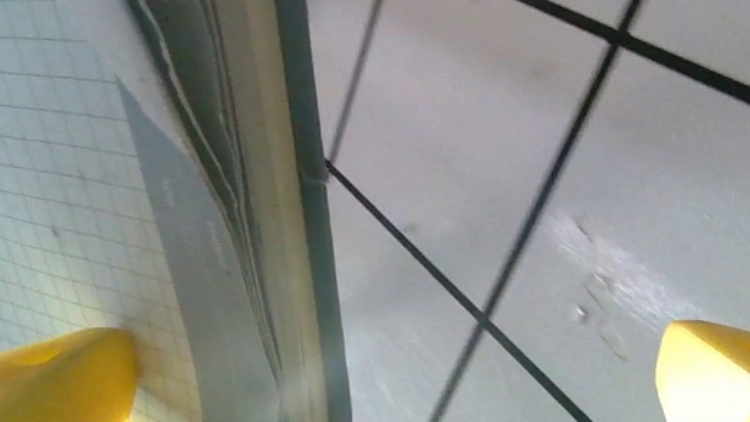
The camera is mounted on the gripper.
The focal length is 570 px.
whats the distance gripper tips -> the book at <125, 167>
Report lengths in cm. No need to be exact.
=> That's about 5 centimetres.
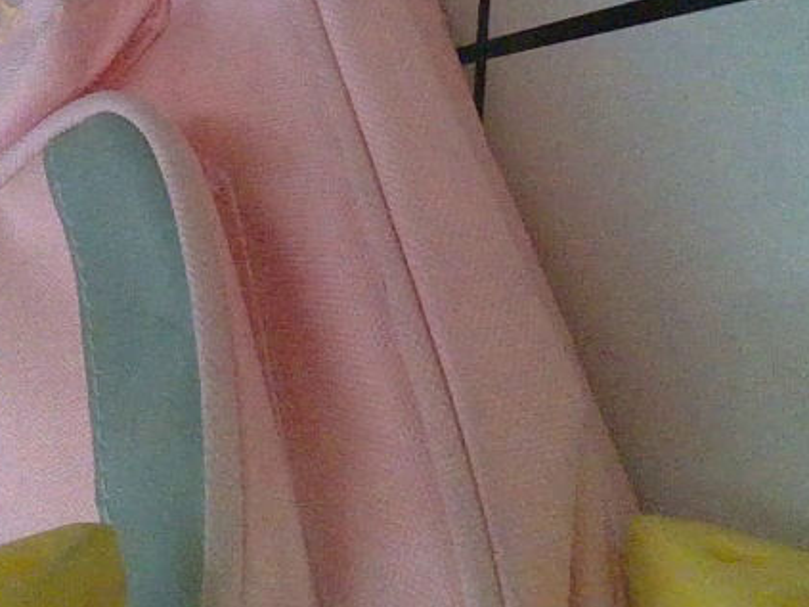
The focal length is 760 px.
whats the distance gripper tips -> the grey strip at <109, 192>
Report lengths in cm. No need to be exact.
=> That's about 6 centimetres.
